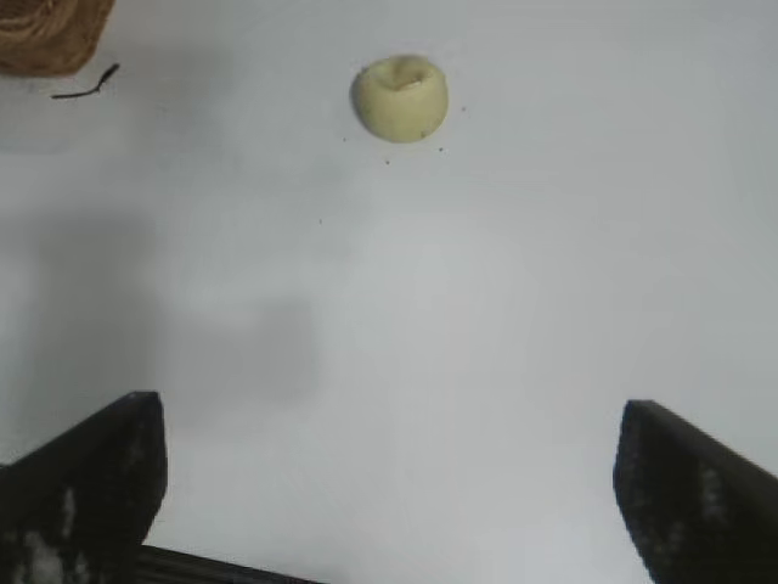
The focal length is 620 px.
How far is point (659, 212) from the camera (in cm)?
42.1
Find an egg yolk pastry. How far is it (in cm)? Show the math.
Pixel: (400, 99)
Endpoints: (399, 55), (399, 142)
Size in pixels = 142 - 55 = 87 px
Actual size ≈ 6.0 cm
Depth = focal length * actual size / size in pixels = 620 * 6.0 / 87 = 42.8 cm
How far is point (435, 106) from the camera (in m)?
0.413
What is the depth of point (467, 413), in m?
0.367
